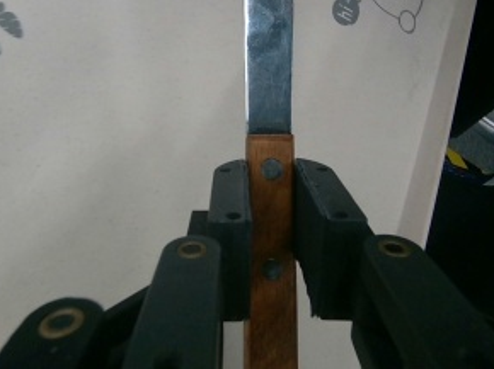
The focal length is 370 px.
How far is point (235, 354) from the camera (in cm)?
14.4
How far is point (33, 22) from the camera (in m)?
0.17
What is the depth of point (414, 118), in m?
0.23
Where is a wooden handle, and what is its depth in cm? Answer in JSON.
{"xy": [271, 327], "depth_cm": 9.4}
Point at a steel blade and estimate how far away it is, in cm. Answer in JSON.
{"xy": [271, 62], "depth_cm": 9.7}
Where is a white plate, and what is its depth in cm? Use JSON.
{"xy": [45, 177], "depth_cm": 14.6}
